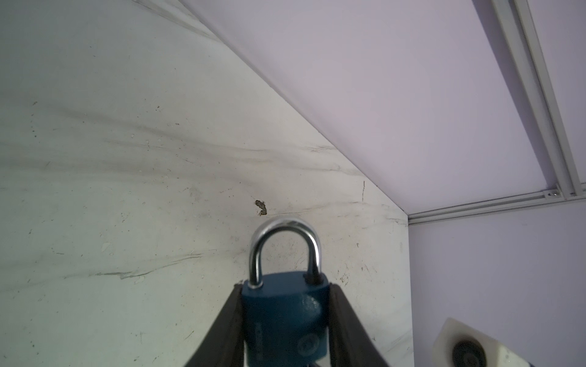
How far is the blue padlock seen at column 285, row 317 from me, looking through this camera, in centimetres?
8.0cm
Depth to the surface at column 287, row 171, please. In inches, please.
18.3in
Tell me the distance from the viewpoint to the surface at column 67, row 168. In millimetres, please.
247mm
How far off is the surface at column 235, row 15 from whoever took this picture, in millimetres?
435mm
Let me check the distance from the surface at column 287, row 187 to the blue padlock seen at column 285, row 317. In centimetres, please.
37.4cm
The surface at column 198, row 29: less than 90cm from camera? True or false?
true
